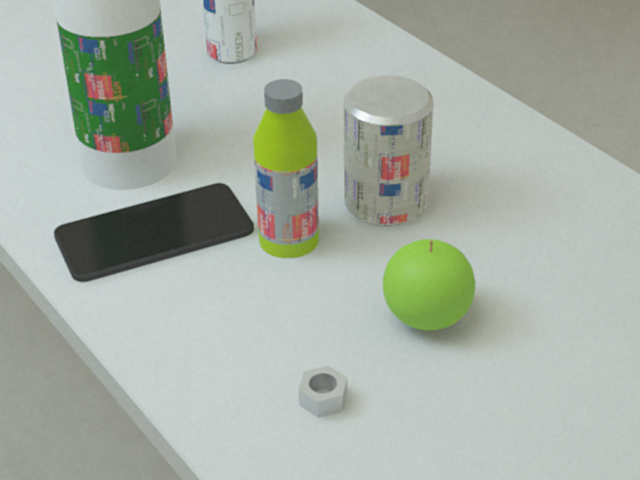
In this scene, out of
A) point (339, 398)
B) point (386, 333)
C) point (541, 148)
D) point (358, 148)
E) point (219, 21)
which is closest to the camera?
point (339, 398)

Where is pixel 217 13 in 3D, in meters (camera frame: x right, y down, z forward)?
(-0.103, -0.228, 1.220)

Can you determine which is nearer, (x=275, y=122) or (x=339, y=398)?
(x=339, y=398)

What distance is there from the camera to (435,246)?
91.5 centimetres

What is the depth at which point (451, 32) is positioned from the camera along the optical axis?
2549mm

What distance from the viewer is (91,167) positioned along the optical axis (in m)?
1.084

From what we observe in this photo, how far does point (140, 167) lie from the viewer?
1.077 metres

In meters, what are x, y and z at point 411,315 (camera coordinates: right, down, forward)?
(0.068, 0.056, 0.907)

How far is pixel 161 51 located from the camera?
1038 mm

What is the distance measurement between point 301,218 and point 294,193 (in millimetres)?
27

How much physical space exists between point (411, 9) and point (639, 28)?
1.586 ft

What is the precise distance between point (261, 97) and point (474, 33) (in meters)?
1.422

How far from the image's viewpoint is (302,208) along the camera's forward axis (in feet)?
3.216

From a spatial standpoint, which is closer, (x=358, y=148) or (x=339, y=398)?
(x=339, y=398)

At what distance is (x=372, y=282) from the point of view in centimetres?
98.3

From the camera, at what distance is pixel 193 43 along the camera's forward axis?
1.293 metres

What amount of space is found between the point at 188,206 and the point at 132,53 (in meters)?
0.140
